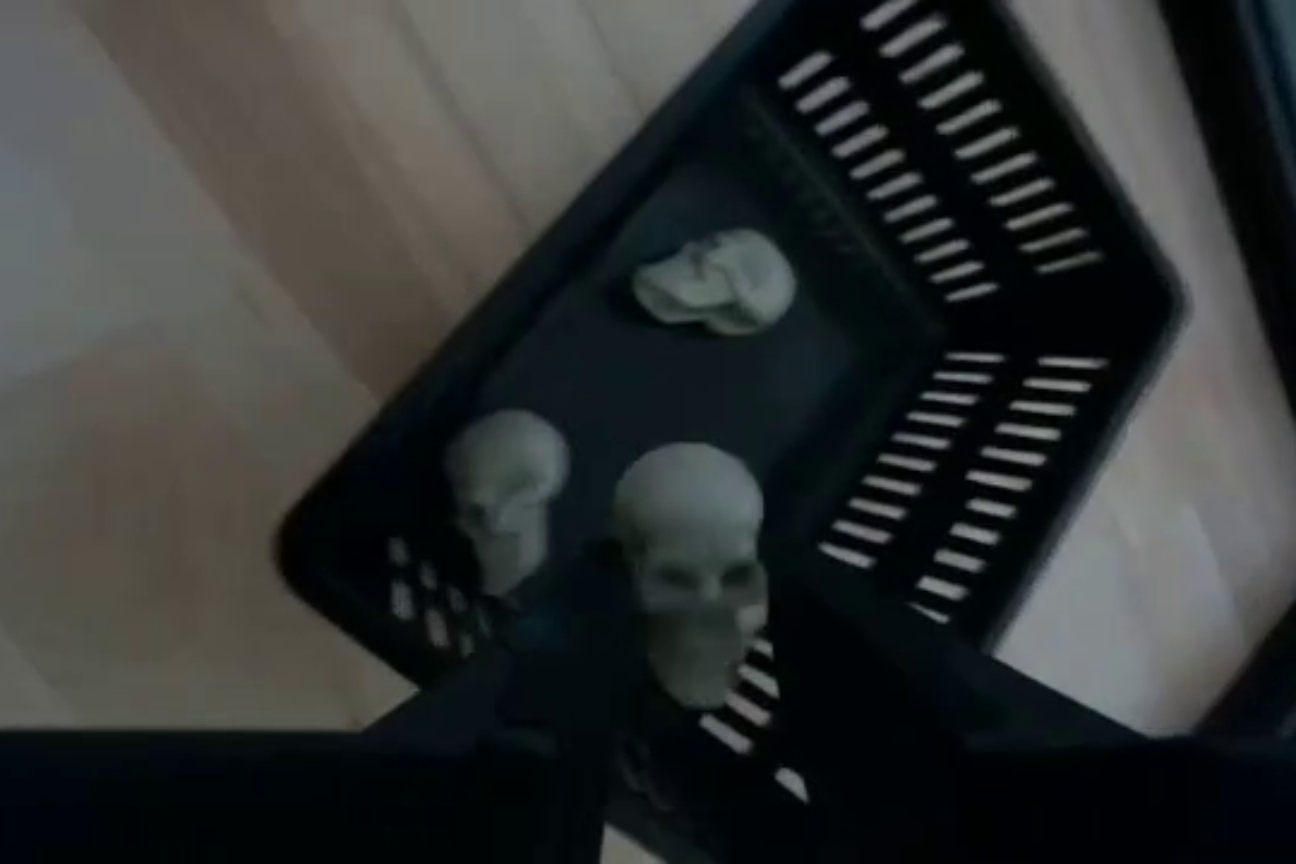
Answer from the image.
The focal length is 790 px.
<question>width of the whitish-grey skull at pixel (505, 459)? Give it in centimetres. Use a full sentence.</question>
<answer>A grasp on the whitish-grey skull at pixel (505, 459) requires a jaw opening of about 2.0 cm.</answer>
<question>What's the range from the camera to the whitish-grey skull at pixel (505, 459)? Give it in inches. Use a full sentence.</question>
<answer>The whitish-grey skull at pixel (505, 459) is at a depth of 5.9 in.</answer>
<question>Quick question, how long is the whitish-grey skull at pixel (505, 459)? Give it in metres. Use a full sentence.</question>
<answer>Along its longest axis, the whitish-grey skull at pixel (505, 459) measures 0.032 m.</answer>
